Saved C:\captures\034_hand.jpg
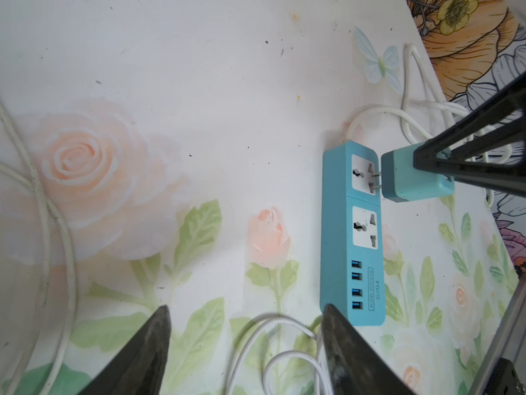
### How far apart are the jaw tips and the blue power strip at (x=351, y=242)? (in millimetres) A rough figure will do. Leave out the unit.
140

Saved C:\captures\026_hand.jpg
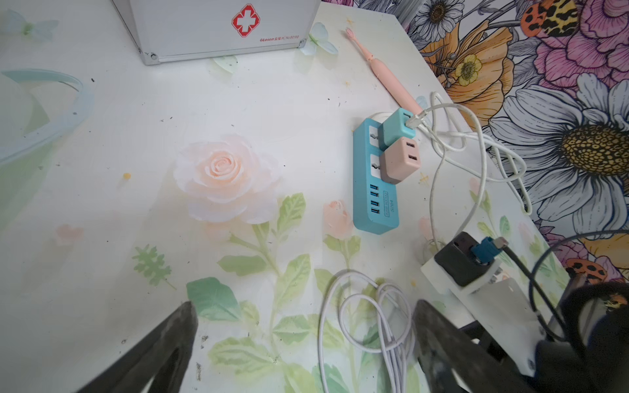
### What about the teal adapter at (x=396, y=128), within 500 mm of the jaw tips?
yes

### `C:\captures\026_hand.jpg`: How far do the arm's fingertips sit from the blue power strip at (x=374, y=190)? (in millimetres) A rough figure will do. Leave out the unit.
223

